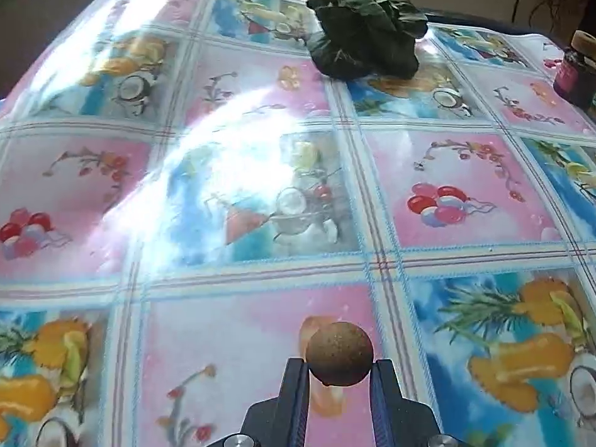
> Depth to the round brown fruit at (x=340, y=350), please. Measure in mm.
115 mm.
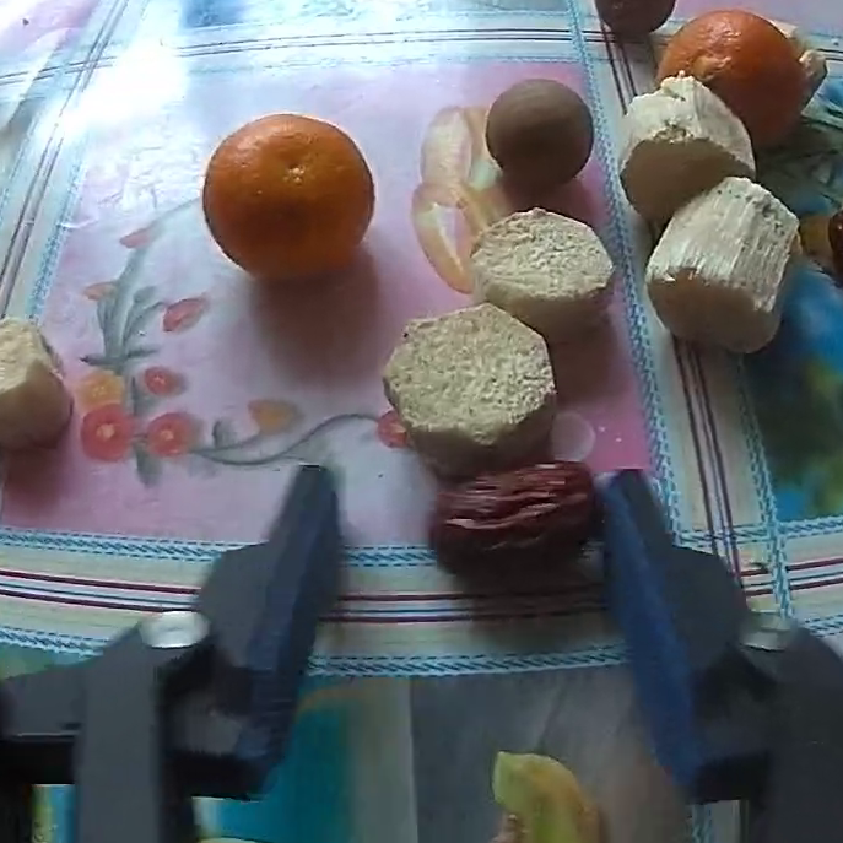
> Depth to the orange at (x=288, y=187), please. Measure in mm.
134 mm.
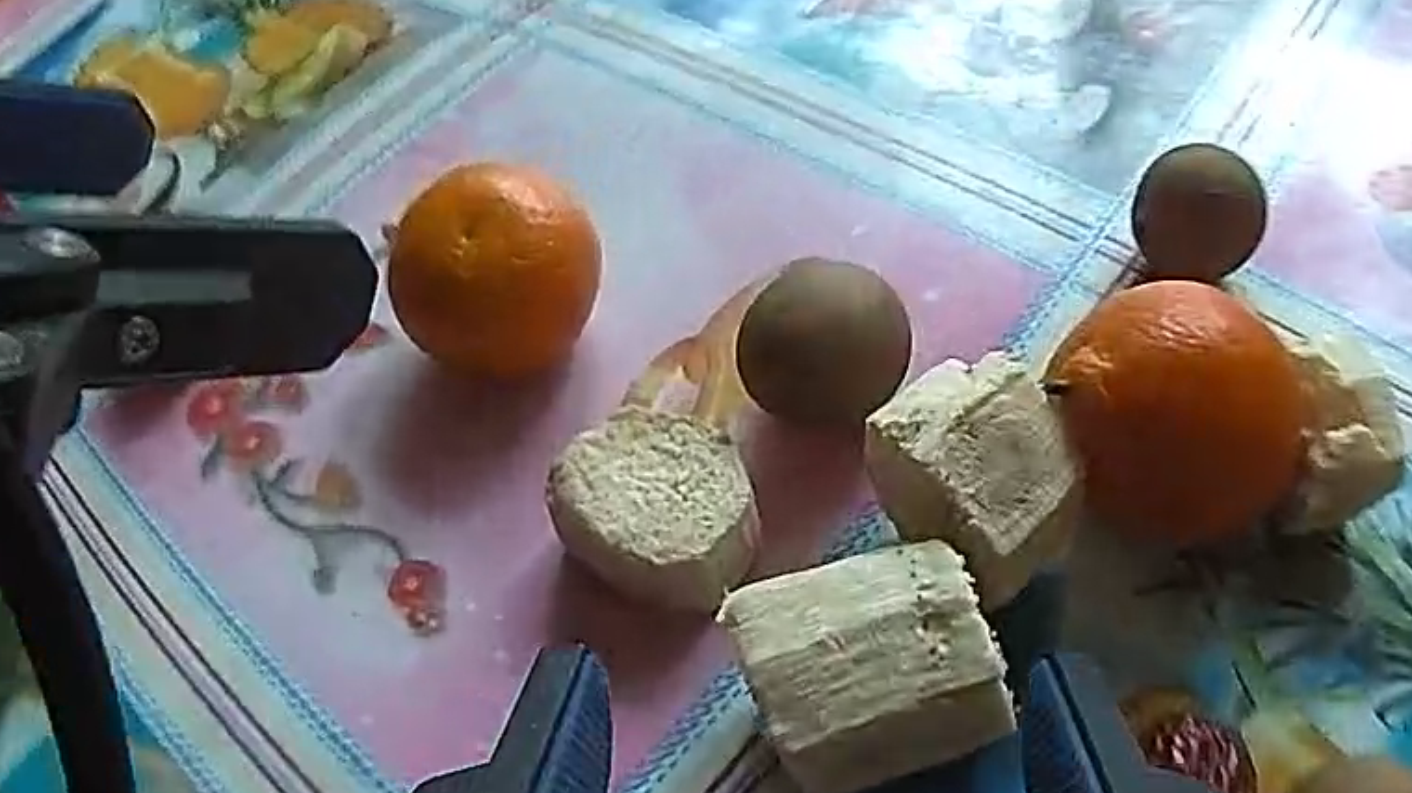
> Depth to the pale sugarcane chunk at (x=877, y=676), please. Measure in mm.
121 mm.
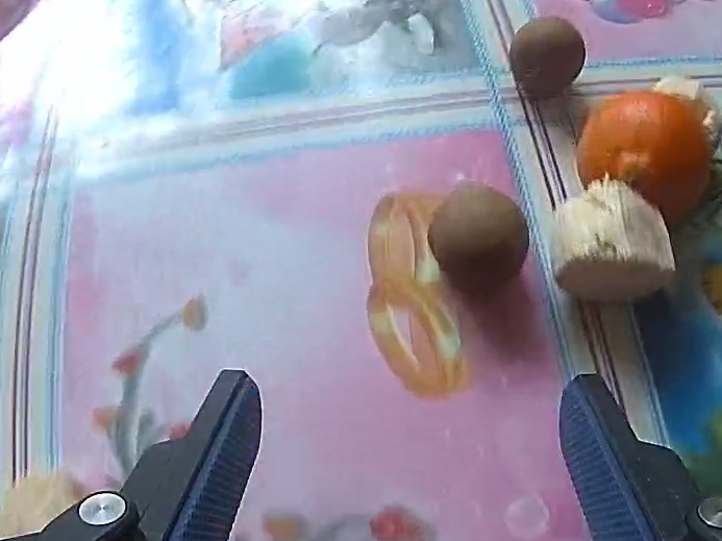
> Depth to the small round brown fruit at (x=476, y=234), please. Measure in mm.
143 mm.
